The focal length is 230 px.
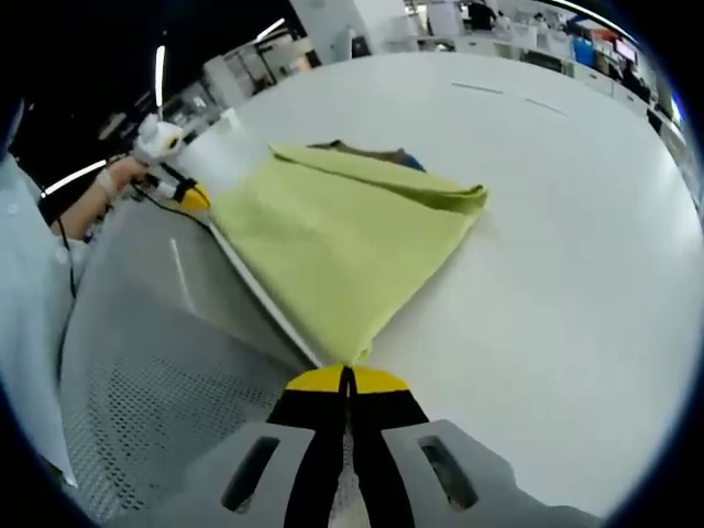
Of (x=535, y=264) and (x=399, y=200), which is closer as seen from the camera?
(x=535, y=264)

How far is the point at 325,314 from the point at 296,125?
47.6 cm

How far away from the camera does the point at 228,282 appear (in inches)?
9.70

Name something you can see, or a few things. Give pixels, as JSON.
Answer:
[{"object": "white sleeve", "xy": [28, 319]}]

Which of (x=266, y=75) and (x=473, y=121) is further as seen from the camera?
(x=266, y=75)

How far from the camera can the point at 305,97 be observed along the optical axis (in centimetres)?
64.1

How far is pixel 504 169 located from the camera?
0.646 ft

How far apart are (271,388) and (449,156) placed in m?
0.297

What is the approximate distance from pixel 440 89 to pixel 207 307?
576mm

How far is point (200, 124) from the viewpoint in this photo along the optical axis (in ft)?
12.192

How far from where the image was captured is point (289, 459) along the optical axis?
1.80 inches

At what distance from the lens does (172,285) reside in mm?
290

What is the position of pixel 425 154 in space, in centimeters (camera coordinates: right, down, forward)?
(9.3, -13.4, 24.9)

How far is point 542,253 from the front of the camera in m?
0.139

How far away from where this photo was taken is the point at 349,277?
0.168 metres

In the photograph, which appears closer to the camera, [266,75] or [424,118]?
[424,118]

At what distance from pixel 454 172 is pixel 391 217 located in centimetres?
9.7

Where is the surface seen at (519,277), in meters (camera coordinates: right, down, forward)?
(0.127, 0.009, 0.139)
